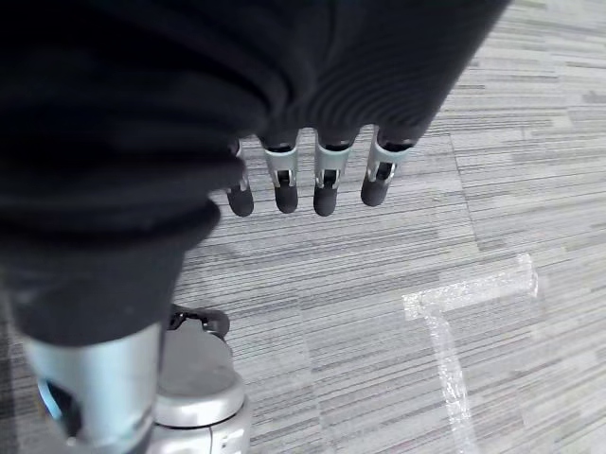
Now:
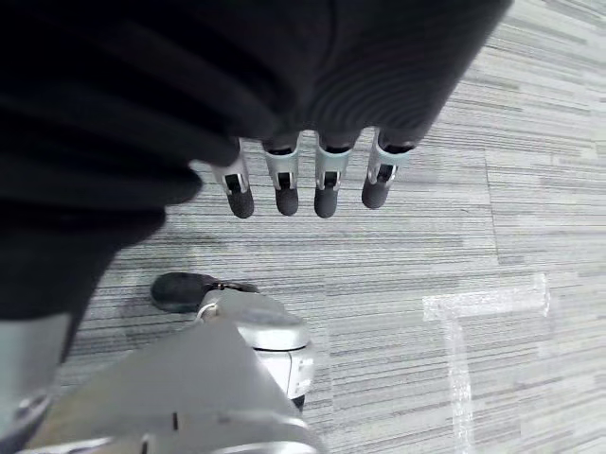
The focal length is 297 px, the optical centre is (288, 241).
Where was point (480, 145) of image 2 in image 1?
[445, 130]
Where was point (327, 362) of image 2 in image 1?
[309, 379]
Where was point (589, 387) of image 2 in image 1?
[591, 364]
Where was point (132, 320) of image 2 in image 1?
hidden
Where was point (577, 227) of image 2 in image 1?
[558, 200]
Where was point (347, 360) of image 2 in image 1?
[331, 374]
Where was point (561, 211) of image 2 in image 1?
[538, 186]
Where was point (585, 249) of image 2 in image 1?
[570, 221]
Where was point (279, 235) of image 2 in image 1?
[245, 254]
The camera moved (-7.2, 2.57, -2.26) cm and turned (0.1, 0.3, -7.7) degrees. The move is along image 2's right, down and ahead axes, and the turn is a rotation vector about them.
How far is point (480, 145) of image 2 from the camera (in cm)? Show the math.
In image 1: (445, 130)
Lens distortion: small
Without the rotation = (445, 130) rotated by (-0.1, -0.3, 7.7) degrees = (456, 153)
Disparity in x = 456 - 480 = -24 px
Pixels from centre = 456 - 288 = 168 px
Depth = (focal length * move right - pixels from centre * move ahead) / disparity = (297 * (-7.2) - 168 * (-2.26)) / (-24) = (-2138.4 - (-379.68)) / (-24) = -1758.72 / (-24) = 73.3 cm
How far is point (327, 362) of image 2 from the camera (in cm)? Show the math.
In image 1: (309, 379)
Lens distortion: small
Without the rotation = (309, 379) rotated by (-0.1, -0.3, 7.7) degrees = (289, 381)
Disparity in x = 289 - 327 = -38 px
Pixels from centre = 289 - 288 = 1 px
Depth = (focal length * move right - pixels from centre * move ahead) / disparity = (297 * (-7.2) - 1 * (-2.26)) / (-38) = (-2138.4 - (-2.26)) / (-38) = -2136.14 / (-38) = 56.2 cm
